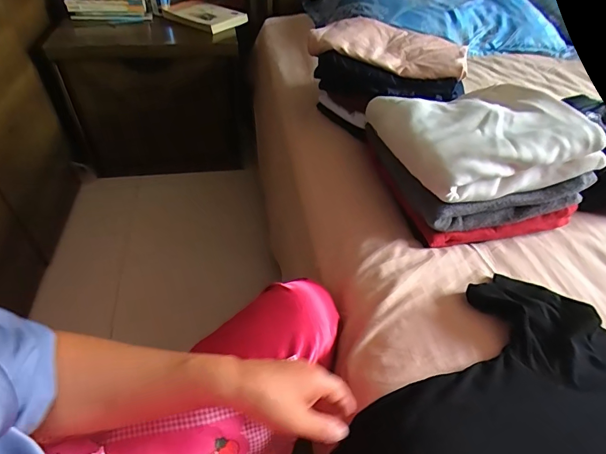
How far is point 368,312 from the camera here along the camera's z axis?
49.8cm

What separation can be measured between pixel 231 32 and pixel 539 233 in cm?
108.9

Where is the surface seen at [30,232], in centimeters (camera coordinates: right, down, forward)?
(-75.8, 1.5, 103.6)

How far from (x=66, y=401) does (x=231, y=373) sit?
13.9cm

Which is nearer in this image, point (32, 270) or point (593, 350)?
point (593, 350)

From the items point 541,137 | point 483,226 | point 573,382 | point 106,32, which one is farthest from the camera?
point 106,32

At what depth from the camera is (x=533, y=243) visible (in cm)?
60.0

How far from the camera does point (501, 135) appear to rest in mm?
542

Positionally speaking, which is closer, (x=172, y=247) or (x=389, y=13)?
(x=389, y=13)

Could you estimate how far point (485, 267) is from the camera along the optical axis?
0.560 metres

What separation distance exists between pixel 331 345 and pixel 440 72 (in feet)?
1.749

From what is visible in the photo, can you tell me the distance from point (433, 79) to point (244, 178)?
1.083 metres

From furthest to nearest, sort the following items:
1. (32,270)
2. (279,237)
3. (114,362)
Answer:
(279,237) → (32,270) → (114,362)

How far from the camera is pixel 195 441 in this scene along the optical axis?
399 mm

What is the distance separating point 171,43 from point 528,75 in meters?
1.060

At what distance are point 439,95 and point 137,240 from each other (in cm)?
160.8

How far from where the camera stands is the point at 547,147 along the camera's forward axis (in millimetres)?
517

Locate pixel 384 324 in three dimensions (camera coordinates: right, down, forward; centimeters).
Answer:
(10.5, 12.6, 48.8)

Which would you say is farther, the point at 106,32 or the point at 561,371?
the point at 106,32

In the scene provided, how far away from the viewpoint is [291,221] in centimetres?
173.6

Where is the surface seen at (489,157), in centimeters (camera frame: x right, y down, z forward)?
(24.1, -9.0, 50.1)

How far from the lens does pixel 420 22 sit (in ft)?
3.469

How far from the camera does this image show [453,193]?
507 mm
